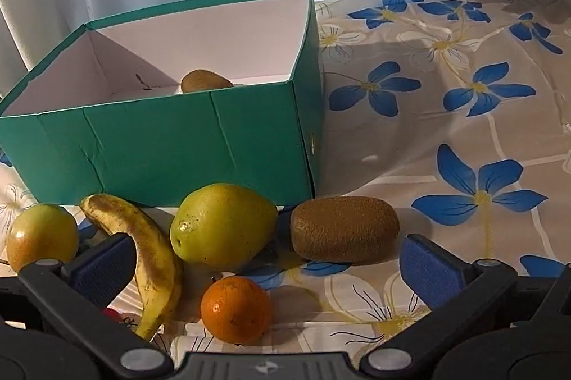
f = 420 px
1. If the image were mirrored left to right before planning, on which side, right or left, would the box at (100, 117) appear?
right
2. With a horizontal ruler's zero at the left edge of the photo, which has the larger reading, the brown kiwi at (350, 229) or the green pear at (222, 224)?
the brown kiwi
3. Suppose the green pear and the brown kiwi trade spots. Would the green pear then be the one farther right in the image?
yes
